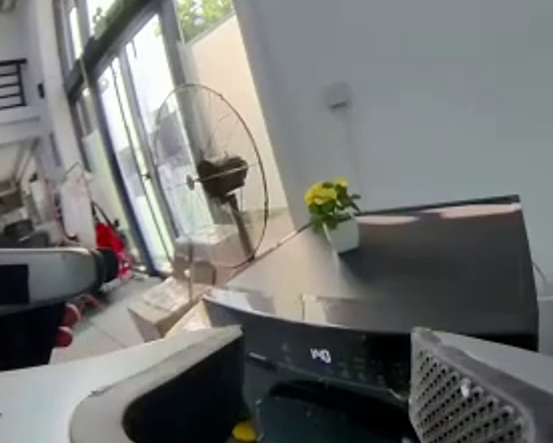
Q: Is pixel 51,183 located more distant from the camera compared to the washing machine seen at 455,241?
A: yes
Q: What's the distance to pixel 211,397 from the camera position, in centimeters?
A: 8.4 cm
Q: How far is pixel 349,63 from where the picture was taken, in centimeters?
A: 97.5 cm
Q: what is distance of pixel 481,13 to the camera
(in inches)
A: 25.5 in
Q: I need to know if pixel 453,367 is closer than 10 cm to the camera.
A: yes
